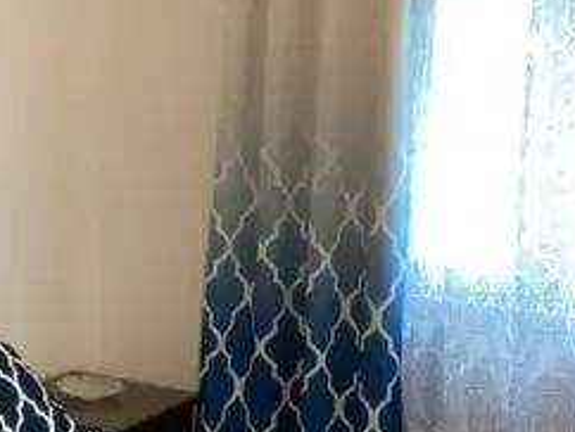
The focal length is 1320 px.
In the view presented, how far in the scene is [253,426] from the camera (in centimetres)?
373

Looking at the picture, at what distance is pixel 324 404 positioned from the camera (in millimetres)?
3626

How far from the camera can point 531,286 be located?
3.38 meters

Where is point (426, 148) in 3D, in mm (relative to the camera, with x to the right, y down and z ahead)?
(364, -178, 3477)

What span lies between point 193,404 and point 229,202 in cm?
59

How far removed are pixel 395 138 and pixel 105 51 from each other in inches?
39.3

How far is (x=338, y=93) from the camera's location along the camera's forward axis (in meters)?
3.53

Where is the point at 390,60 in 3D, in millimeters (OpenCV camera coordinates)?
(266, -402, 3419)

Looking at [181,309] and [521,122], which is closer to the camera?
[521,122]

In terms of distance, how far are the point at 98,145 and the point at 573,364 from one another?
5.05 feet

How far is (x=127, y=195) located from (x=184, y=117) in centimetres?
31

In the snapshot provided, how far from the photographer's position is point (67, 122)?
3831 mm

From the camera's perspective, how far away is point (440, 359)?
3.52 m

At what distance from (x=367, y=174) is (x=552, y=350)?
0.66 metres

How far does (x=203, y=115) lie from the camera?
3.83m

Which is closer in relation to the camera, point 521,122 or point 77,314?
point 521,122

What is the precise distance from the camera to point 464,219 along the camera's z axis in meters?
3.47

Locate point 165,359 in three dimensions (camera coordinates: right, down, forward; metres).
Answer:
(-0.37, 0.44, 4.00)

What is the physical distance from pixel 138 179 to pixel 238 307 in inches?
21.0

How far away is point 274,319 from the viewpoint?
3.68 m
